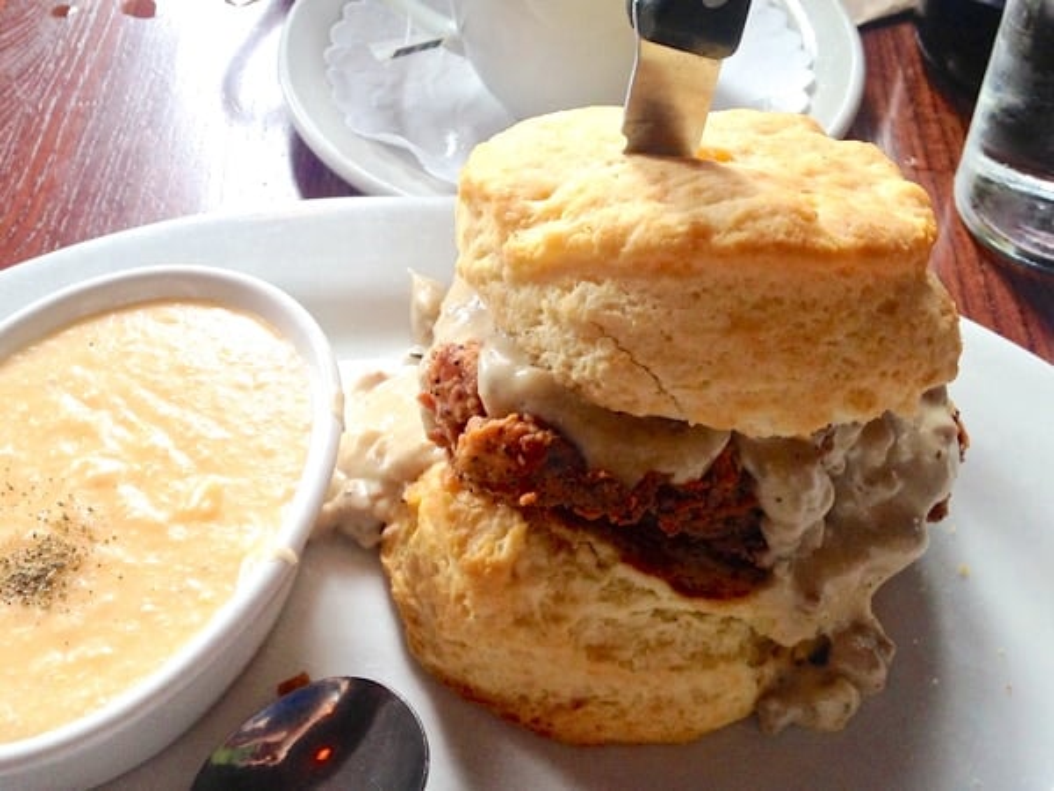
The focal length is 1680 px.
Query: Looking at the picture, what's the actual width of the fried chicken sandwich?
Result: 10.0cm
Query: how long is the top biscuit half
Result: 8.8cm
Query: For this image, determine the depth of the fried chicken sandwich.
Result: 30.4cm
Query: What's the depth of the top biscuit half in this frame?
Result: 28.1cm
